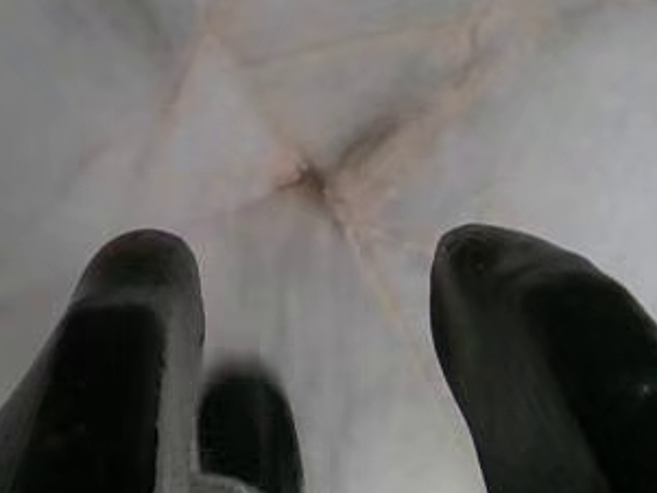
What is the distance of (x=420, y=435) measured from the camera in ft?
2.158

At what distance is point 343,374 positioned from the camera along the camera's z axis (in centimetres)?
66.0

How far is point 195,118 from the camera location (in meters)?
0.671

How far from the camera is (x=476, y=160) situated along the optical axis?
0.671m

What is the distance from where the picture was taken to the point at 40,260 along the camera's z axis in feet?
2.176

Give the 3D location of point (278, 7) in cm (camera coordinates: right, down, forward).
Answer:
(-4.0, -18.7, 67.8)

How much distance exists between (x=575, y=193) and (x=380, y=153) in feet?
0.476

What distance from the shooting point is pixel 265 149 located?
67.0 centimetres

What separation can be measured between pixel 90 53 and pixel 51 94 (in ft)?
0.149

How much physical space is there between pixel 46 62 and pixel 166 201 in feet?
0.497

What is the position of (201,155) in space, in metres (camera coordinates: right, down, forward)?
(-0.098, -0.070, 0.669)

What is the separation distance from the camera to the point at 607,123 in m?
0.677

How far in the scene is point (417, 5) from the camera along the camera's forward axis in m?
0.679

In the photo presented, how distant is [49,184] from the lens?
0.668m

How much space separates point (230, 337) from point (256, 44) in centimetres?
22.6

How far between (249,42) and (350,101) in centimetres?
9.1

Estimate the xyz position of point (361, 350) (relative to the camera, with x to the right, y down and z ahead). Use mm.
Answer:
(22, 76, 661)

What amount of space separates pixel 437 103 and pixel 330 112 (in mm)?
81
